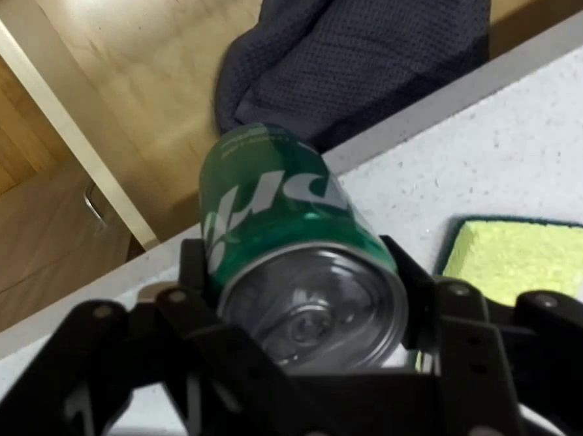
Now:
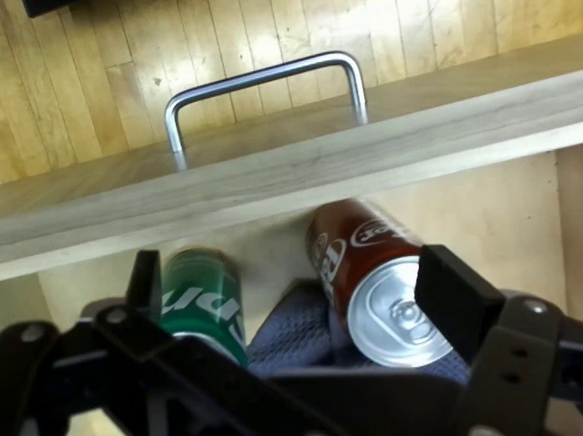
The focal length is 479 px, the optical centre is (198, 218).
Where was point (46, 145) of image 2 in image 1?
hidden
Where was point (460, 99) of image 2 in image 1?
out of view
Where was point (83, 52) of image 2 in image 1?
out of view
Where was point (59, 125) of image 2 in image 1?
hidden
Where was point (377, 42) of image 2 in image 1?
out of view
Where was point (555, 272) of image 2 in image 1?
out of view
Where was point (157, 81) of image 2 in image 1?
out of view
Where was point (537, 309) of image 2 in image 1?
on the gripper
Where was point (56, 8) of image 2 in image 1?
out of view
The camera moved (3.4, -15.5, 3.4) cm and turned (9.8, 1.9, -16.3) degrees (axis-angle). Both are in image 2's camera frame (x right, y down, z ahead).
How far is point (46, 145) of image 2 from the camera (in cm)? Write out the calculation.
Match in image 1: hidden, so can't triangulate
Depth by eye ≈ 101.9 cm
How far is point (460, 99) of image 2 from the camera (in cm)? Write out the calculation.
Match in image 1: out of view, so can't triangulate
Depth by eye ≈ 19.7 cm
